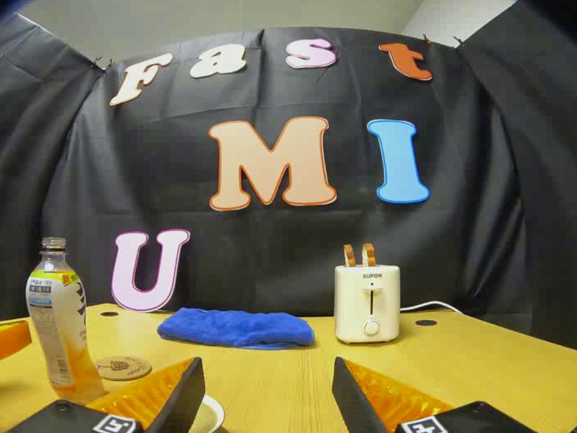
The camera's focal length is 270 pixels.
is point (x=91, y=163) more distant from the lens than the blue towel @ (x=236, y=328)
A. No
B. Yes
B
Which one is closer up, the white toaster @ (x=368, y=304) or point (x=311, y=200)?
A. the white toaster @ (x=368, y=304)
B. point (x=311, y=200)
A
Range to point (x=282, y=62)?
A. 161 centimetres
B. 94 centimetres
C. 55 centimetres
B
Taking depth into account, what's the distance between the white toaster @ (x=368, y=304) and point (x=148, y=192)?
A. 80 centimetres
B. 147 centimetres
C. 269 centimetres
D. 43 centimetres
A
